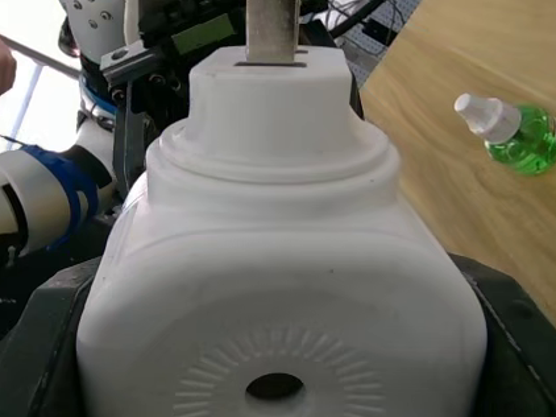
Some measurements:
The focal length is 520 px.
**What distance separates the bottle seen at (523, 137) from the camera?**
~33.4 cm

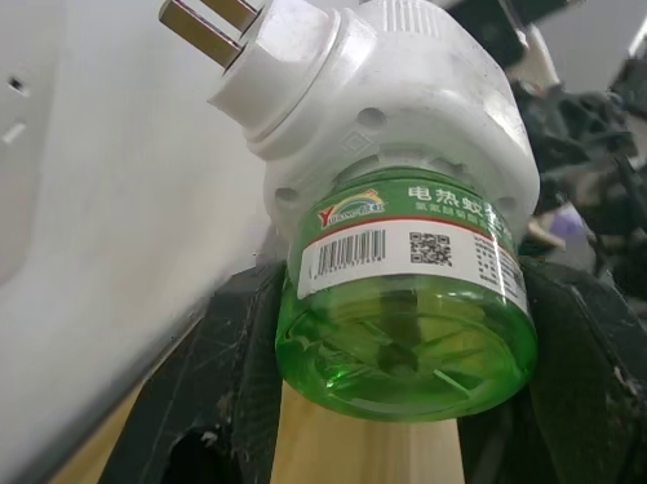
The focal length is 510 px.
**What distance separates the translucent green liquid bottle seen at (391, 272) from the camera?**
~7.2 cm

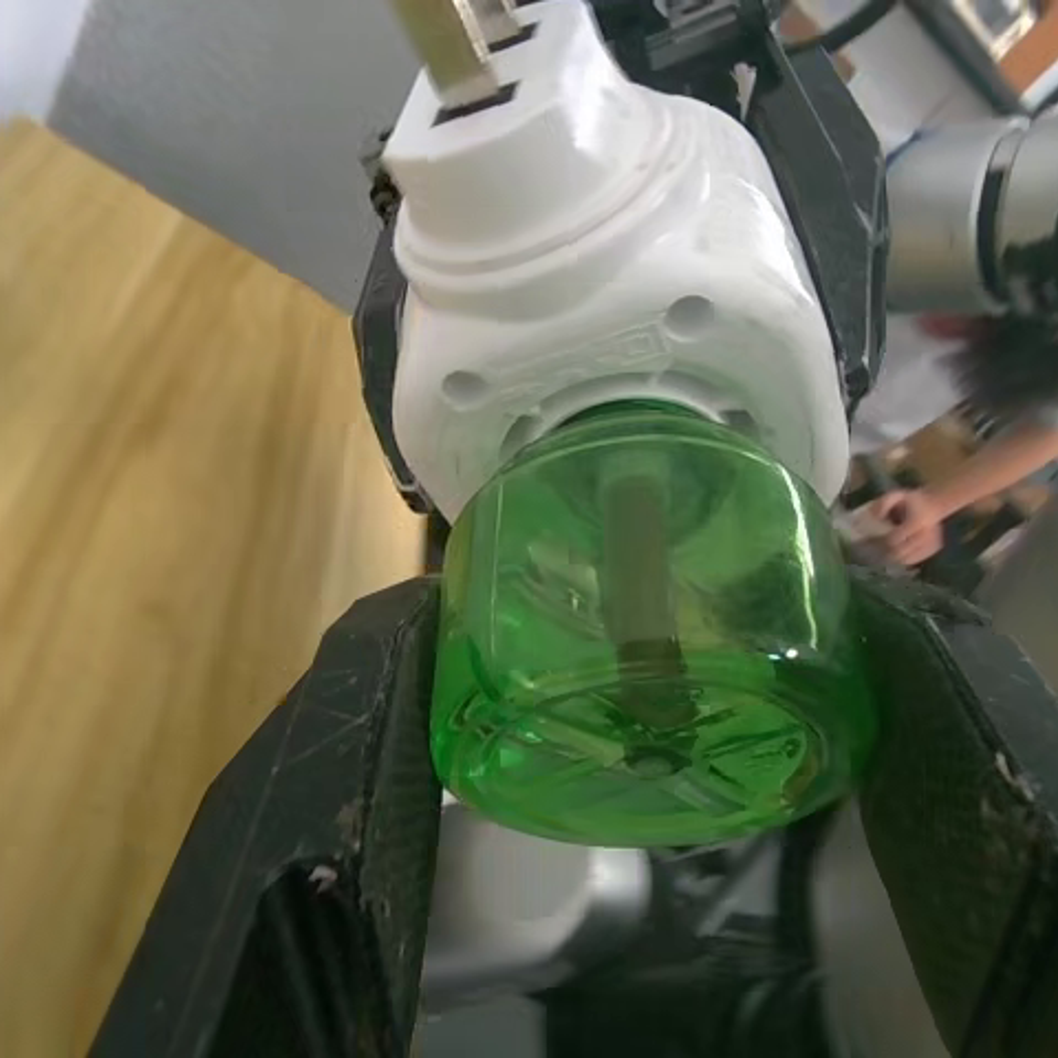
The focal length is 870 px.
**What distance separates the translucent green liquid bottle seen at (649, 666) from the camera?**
~7.4 cm

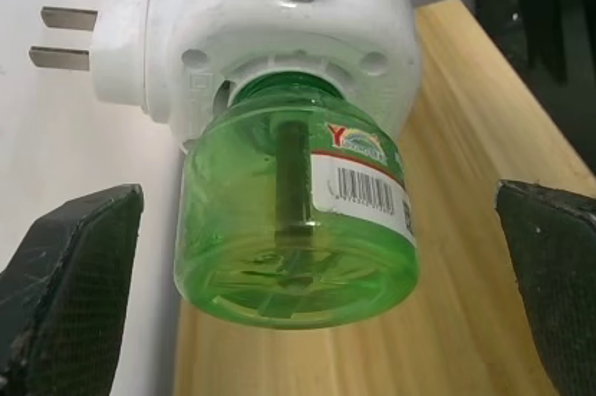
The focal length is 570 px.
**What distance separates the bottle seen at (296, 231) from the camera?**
~9.1 cm

